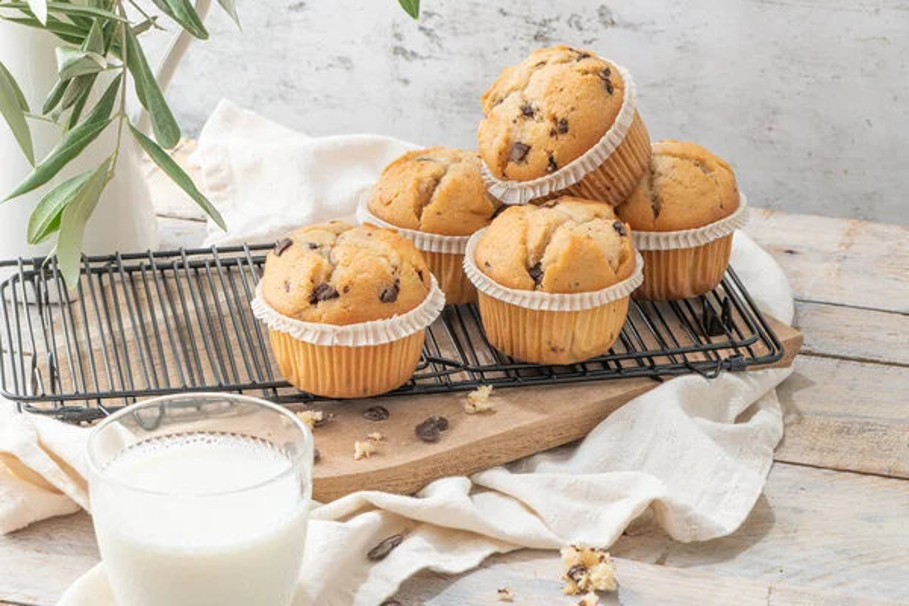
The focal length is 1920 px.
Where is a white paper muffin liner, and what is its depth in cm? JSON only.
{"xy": [355, 331], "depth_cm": 75.6}
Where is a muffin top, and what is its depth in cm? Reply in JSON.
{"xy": [344, 274], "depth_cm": 76.1}
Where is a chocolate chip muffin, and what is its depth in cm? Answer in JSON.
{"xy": [347, 308], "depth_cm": 75.8}
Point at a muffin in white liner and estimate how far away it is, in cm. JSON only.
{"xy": [349, 349], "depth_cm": 75.6}
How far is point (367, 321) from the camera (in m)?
0.758
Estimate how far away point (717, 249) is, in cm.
84.7
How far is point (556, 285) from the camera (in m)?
0.779
